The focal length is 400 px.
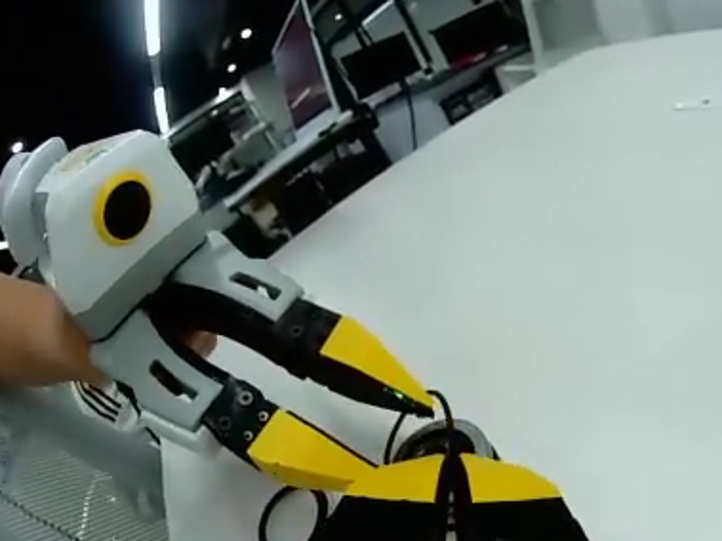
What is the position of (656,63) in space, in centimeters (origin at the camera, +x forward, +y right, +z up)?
(46.9, 47.1, 35.1)

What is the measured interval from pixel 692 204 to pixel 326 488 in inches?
9.73

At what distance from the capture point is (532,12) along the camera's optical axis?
130.0cm

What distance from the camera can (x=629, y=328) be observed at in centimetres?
14.9

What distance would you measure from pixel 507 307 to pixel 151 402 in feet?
0.60

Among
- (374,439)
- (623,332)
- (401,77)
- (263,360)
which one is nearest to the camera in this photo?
(623,332)

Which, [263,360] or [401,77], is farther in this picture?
[401,77]

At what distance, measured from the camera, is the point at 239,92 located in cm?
459.5

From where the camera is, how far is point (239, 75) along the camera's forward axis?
4535 mm

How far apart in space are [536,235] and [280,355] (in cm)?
18.9

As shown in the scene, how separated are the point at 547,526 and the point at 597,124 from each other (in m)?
0.43

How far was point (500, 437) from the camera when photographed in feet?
0.48

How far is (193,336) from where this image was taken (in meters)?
0.19

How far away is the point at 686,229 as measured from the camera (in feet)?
0.56

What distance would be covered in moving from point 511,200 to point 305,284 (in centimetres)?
21.7

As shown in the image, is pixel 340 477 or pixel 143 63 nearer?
pixel 340 477

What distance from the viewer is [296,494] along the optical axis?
18.3 centimetres

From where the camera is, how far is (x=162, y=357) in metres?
0.14

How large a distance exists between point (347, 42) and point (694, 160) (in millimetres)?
4745

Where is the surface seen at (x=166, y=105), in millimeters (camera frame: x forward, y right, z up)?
(4090, -2392, 1850)

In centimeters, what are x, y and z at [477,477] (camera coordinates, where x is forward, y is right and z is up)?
(8.4, 2.5, -5.0)

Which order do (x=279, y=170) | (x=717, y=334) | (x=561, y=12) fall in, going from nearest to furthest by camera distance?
(x=717, y=334) → (x=279, y=170) → (x=561, y=12)

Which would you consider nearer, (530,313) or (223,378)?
(223,378)
